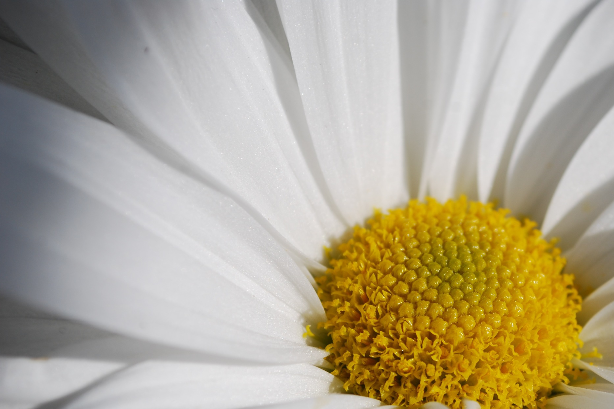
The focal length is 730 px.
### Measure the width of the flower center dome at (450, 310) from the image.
1.6cm

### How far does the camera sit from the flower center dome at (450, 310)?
4.4cm

